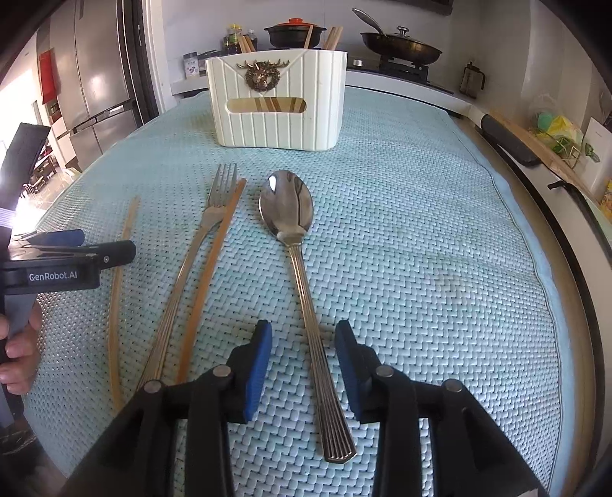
- estimated depth of pixel column 483, row 251 (inches): 6.5
- pixel column 314, row 338 distance to camera (inches): 4.9
- closer to viewer pixel column 259, row 144 vs pixel column 449, row 193: pixel column 449, row 193
- pixel column 483, row 322 camera depth (inches): 4.9
